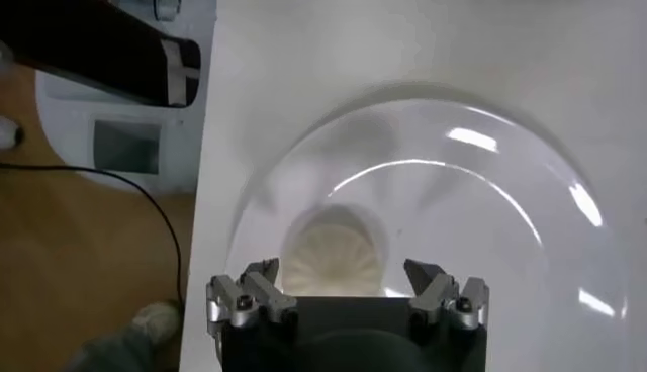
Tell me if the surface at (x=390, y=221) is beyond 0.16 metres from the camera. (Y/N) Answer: Y.
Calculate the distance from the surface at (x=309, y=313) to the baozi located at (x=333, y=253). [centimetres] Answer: 9.7
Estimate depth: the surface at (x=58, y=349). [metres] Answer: 1.068
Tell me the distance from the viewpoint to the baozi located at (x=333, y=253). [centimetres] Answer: 24.4
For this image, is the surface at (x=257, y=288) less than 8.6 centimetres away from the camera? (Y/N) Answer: N.
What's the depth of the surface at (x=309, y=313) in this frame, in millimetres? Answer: 148
